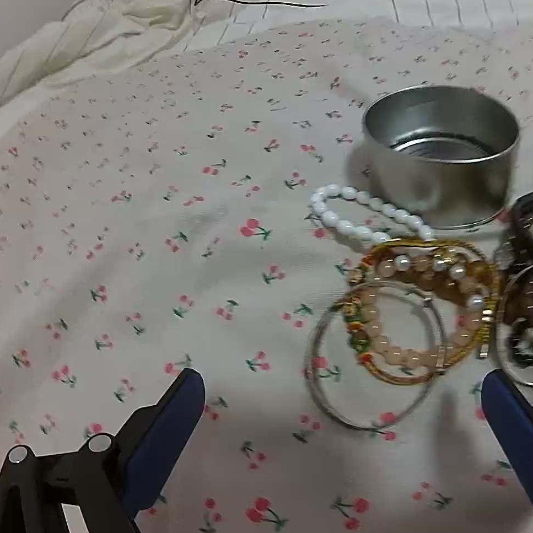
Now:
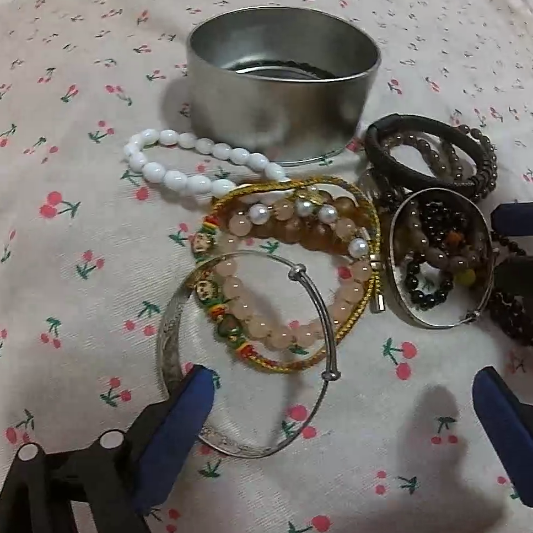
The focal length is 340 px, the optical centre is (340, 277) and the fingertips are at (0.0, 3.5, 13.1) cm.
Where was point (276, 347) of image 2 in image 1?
[388, 362]
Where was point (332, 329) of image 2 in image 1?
[435, 361]
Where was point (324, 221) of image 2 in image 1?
[452, 277]
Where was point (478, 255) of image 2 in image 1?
out of view
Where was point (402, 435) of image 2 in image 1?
[459, 462]
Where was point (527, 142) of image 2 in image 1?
out of view
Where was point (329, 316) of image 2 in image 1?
[437, 351]
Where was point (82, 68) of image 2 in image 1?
[283, 125]
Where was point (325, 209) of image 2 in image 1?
[454, 268]
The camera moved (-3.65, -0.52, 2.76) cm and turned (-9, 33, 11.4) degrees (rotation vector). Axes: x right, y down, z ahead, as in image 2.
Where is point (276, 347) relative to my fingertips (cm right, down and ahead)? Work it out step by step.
Match in image 1: (388, 362)
Lens distortion: small
With the camera's turn undone = (388, 362) rotated by (9, -33, -11.4) degrees = (196, 319)
Shift in x = 196 - 276 = -80 px
Pixels from centre = 196 - 340 = -144 px
Depth = (focal length * move right - pixels from centre * move ahead) / shift = (340 * (-3.65) - (-144) * 2.76) / (-80) = (-1241 - (-397.44)) / (-80) = -843.56 / (-80) = 10.5 cm
Right of the camera = (x - centre x) * depth / focal length = (276 - 340) * 10.5 / 340 = -2.0 cm
Down from the camera = (y - centre y) * depth / focal length = (347 - 277) * 10.5 / 340 = 2.2 cm
From the fingertips = (right, down, depth) - fingertips = (-2.0, 2.2, 10.5) - (0.0, 3.5, 13.1) = (-2.0, -1.3, -2.6) cm
Between the fingers? no
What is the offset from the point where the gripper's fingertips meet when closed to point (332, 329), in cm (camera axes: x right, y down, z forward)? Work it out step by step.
Match in image 1: (435, 361)
Lens distortion: too large to triangulate
Depth ≈ 12.0 cm
Right of the camera = (x - centre x) * depth / focal length = (332 - 340) * 12.0 / 340 = -0.3 cm
Down from the camera = (y - centre y) * depth / focal length = (329 - 277) * 12.0 / 340 = 1.8 cm
From the fingertips = (right, down, depth) - fingertips = (-0.3, 1.8, 12.0) - (0.0, 3.5, 13.1) = (-0.3, -1.7, -1.1) cm
Between the fingers? no
